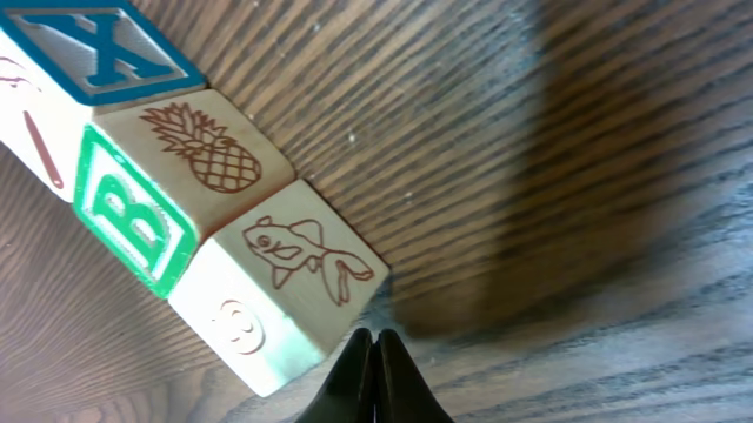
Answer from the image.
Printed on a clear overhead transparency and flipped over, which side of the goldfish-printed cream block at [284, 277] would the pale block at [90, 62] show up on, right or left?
Right
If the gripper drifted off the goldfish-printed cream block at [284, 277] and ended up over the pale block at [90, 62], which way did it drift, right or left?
Left
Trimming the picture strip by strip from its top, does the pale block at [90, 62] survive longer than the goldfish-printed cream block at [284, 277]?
No
